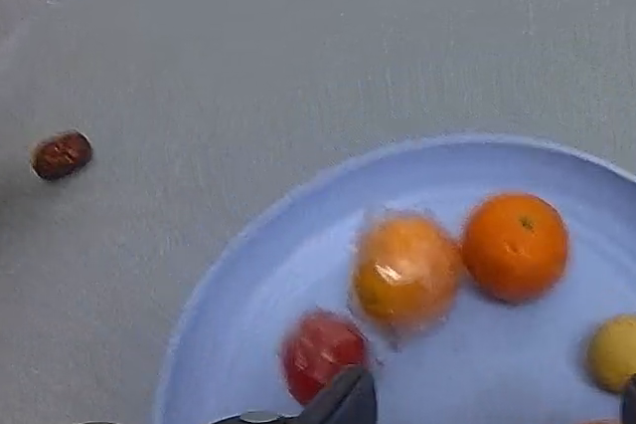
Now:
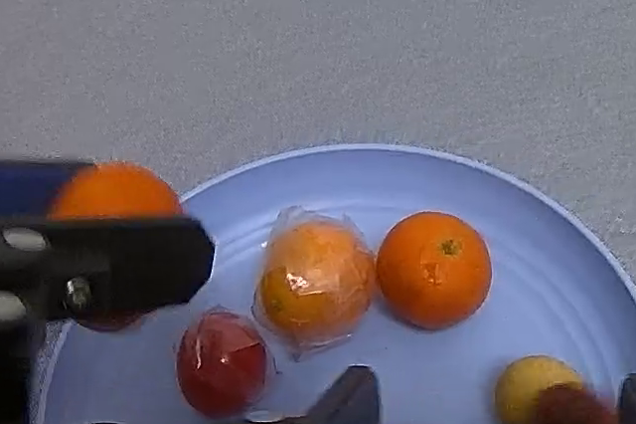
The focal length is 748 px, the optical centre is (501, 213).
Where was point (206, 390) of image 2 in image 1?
[309, 384]
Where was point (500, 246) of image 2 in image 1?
[575, 216]
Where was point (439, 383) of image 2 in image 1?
[533, 352]
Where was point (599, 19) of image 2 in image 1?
out of view
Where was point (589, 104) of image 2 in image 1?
out of view
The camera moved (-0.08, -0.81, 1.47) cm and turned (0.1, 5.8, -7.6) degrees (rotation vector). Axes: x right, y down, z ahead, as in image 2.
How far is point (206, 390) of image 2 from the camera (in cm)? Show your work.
Match in image 1: (309, 384)
Lens distortion: too large to triangulate
Depth by eye ~ 21.7 cm
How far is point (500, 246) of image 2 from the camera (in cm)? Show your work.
Match in image 1: (575, 216)
Lens distortion: small
Corrected for the turn = (575, 216) rotated by (-0.1, -5.8, 7.6) degrees = (498, 222)
Parallax in y = 222 - 246 = -24 px
Pixels from centre = 222 - 213 = 9 px
Depth = (focal length * move down - pixels from centre * move ahead) / parallax = (748 * (-0.81) - 9 * 1.47) / (-24) = (-605.88 - 13.23) / (-24) = -619.11 / (-24) = 25.8 cm
